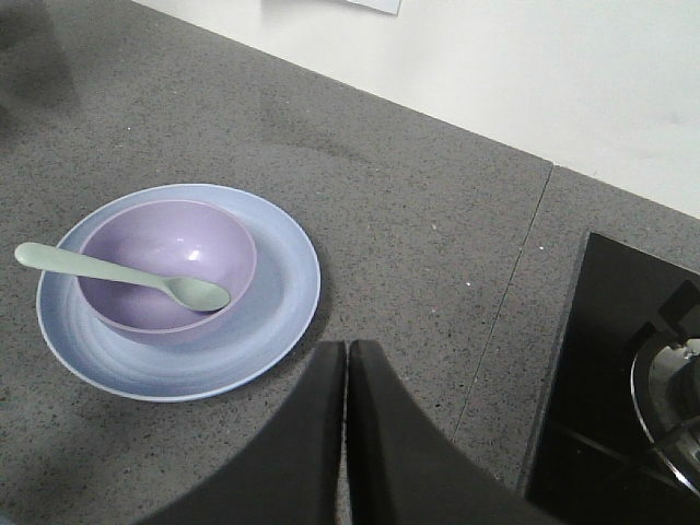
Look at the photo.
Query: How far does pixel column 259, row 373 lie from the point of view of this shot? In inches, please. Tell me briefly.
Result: Estimated at 15.4 inches.
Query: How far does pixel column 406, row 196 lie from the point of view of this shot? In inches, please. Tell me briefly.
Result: Estimated at 23.1 inches.
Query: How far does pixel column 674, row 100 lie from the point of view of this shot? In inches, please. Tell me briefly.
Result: Estimated at 21.9 inches.
